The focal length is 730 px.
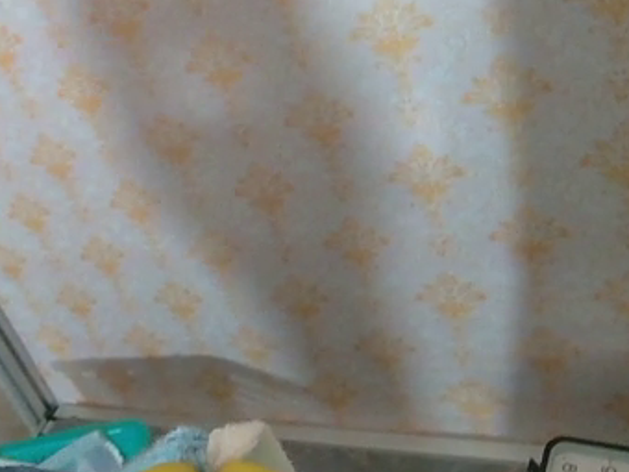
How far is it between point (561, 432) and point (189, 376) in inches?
15.45

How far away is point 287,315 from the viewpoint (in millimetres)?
726

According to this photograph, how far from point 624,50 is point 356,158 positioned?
0.204 meters

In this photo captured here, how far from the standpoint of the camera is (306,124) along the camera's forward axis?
59.3 cm

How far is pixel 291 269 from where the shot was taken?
2.263 ft

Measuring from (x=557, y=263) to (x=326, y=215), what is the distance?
0.189m

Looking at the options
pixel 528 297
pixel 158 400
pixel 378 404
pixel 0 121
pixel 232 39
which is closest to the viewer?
pixel 232 39

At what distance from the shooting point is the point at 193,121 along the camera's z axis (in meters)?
0.624

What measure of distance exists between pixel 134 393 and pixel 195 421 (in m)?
0.089

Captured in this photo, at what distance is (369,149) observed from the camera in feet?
1.937

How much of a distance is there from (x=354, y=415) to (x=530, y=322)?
0.227m

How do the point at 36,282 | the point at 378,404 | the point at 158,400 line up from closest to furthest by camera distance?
1. the point at 378,404
2. the point at 36,282
3. the point at 158,400

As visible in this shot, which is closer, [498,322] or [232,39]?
[232,39]

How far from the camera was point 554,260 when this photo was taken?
1.981ft

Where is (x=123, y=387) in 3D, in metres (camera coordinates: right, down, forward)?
(-0.240, 0.191, 0.887)

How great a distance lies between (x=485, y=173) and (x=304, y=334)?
25.9cm

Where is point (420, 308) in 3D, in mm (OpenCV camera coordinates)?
(93, 65, 671)

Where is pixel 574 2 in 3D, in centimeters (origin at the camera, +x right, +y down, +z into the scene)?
(16.5, -14.9, 48.6)

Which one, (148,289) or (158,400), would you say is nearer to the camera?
(148,289)

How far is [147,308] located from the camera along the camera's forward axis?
78.6 centimetres

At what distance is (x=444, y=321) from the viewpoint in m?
0.672

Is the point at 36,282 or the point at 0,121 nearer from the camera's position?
the point at 0,121

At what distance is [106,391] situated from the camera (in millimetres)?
905
